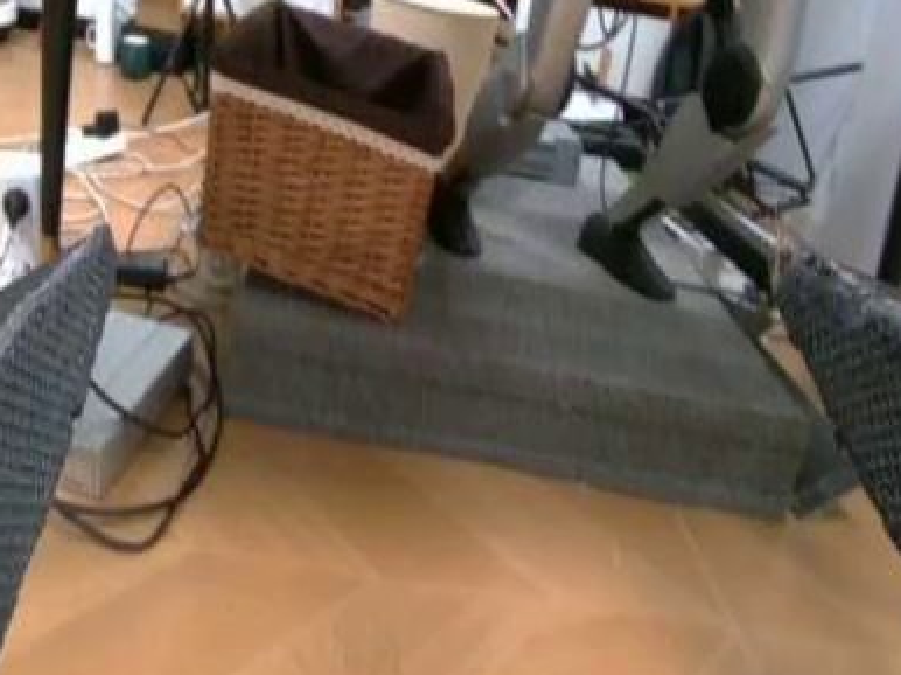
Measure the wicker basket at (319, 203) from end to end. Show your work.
Actual span ≈ 28.9 cm
Opposite edges: (207, 163), (420, 239)
Span in pixels = √((420 − 207)² + (239 − 163)²) = 226 px
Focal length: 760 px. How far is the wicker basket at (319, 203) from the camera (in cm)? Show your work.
Distance = focal length × actual span ÷ span in pixels = 760 × 28.9 ÷ 226 = 97.2 cm
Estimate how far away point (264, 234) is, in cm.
101.4
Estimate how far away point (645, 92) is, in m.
2.477
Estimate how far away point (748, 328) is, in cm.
131.6
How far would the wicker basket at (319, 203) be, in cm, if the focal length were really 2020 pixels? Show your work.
Distance = focal length × actual span ÷ span in pixels = 2020 × 28.9 ÷ 226 = 258.3 cm
